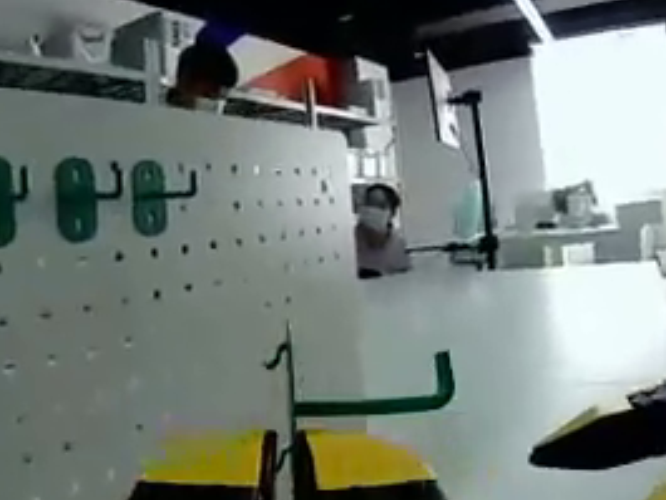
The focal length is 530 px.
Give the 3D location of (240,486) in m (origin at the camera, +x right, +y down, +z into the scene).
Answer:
(-0.015, 0.042, 0.086)

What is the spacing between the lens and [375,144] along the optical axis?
4.858m

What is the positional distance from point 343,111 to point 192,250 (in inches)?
167.71

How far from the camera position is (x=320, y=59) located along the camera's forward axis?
15.877 feet

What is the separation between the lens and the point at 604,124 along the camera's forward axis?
493.5 cm

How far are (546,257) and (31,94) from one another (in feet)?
11.805

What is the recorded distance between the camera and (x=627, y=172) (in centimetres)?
485.9

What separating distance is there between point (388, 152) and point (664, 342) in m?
4.313

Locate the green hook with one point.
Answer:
(365, 405)

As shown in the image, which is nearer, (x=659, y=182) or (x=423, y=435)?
(x=423, y=435)

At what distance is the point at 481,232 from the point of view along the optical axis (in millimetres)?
2284

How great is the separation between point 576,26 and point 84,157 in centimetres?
576.5

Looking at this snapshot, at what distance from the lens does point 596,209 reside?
3714 mm

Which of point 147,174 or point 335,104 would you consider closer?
point 147,174

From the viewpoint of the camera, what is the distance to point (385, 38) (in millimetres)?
4917

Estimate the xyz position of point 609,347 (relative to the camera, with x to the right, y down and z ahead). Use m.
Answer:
(0.507, 0.191, 0.873)

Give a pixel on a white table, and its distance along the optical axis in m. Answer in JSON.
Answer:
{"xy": [531, 345], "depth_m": 0.983}

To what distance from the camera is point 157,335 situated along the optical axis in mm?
307

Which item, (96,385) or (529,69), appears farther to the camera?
(529,69)
